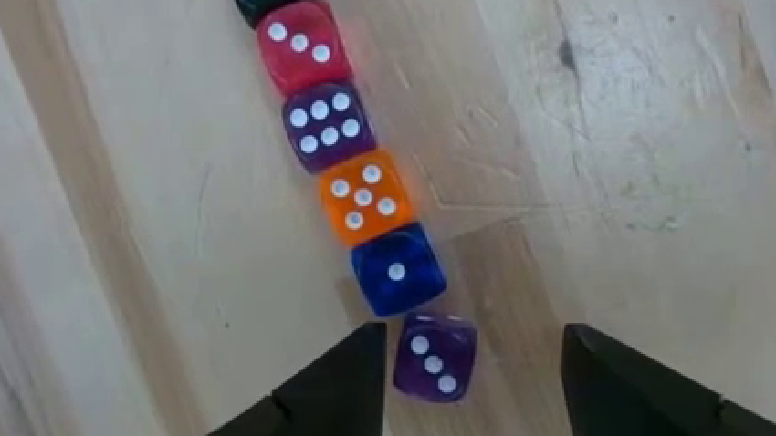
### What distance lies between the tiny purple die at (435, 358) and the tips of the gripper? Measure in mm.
9 millimetres

